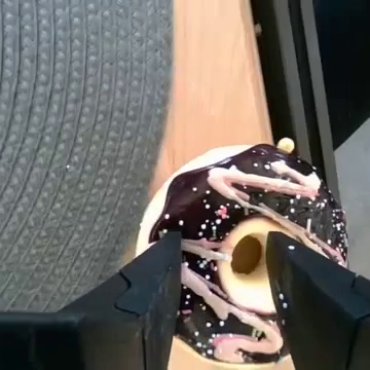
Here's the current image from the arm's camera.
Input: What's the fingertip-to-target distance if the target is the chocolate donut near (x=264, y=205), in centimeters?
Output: 2.1
